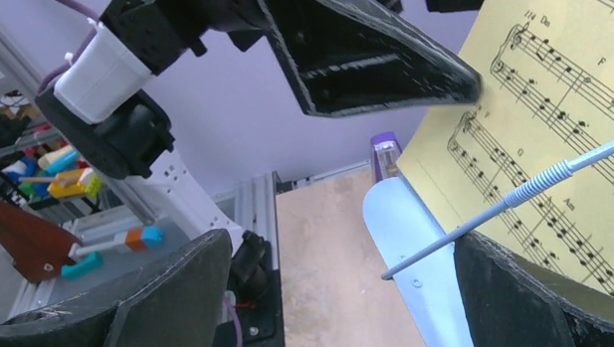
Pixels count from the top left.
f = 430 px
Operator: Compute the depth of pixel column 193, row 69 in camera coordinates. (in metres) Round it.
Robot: 0.81 metres, roughly.
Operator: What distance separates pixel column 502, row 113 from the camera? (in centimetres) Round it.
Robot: Close to 18 centimetres.
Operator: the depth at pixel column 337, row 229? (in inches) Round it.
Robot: The depth is 33 inches.
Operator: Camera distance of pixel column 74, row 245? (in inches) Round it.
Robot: It's about 38 inches away.
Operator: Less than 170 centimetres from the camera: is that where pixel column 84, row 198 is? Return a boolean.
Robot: true
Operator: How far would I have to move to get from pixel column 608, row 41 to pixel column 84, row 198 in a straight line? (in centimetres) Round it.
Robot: roughly 137 centimetres
